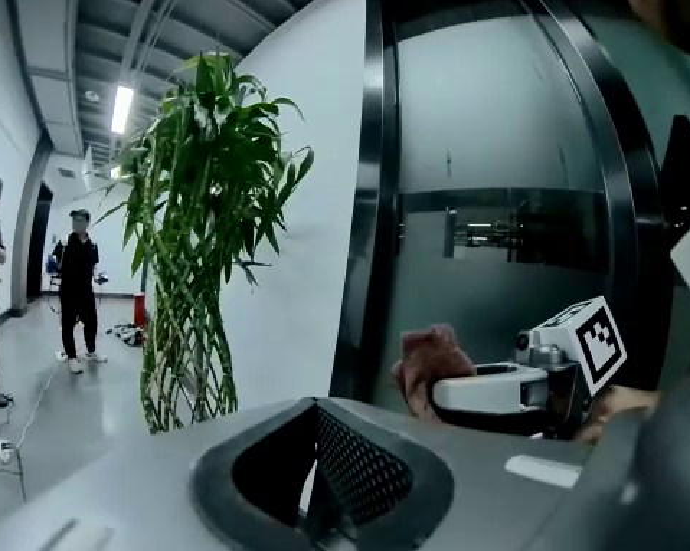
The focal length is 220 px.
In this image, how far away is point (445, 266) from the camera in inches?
22.95

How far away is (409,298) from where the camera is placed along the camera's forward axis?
62.2 centimetres

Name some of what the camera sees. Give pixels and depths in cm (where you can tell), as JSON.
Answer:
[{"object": "plant", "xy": [200, 216]}, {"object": "dark doorframe", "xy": [372, 189], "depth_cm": 61.4}, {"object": "cloth", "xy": [431, 360], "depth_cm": 17.6}]

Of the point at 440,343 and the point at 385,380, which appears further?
the point at 385,380

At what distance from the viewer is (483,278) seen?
0.530 m

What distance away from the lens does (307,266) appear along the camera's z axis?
0.771 meters

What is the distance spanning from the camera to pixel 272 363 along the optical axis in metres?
0.815

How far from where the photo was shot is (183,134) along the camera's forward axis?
0.391 metres

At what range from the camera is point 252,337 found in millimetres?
900

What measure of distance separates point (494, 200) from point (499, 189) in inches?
1.44

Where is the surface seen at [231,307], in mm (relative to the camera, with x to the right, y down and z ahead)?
(-589, 160, 1022)

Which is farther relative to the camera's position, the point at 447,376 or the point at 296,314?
the point at 296,314

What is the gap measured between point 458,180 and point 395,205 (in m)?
0.199

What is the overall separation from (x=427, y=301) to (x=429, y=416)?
465 mm

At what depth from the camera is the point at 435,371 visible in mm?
173

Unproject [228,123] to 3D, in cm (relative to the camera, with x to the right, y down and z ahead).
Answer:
(-28.3, -40.0, 44.9)

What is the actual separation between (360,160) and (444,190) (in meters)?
0.264

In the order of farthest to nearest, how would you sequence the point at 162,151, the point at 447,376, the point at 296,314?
the point at 296,314
the point at 162,151
the point at 447,376
